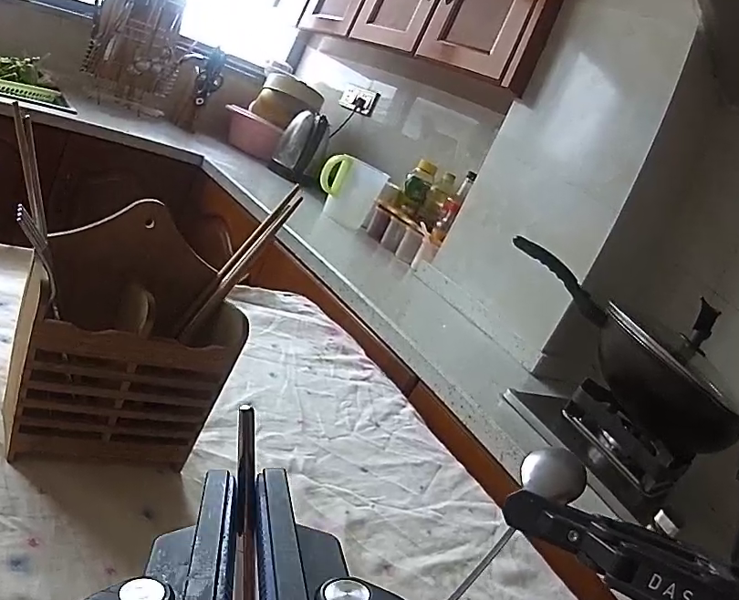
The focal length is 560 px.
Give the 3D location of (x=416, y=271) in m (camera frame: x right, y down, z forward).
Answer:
(0.107, -0.065, 1.270)

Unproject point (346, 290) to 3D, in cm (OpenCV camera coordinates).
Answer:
(-3.9, -1.6, 93.9)

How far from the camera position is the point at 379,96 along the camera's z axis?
1.84 m

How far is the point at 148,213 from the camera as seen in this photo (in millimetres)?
369

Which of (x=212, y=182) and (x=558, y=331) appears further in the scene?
(x=212, y=182)

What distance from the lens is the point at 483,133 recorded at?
150.9 centimetres

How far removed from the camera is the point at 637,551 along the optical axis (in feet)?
0.63

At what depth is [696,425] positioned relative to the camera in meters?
0.70

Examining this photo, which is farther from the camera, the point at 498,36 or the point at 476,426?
the point at 498,36

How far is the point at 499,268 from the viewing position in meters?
1.13

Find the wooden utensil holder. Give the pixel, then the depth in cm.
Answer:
(120, 383), 34.4 cm

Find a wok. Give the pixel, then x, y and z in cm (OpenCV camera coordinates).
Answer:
(659, 373), at (42.0, 9.3, 72.3)

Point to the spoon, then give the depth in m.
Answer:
(553, 471), 0.264 m

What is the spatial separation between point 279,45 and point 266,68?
0.17 metres

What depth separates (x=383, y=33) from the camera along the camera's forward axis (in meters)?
1.41

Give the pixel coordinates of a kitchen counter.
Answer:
(339, 243)

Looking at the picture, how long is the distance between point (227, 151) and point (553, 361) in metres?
1.17

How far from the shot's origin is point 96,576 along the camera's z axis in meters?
0.28

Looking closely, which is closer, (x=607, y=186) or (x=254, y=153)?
(x=607, y=186)

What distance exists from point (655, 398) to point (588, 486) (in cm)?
18.1

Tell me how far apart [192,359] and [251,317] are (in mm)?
385
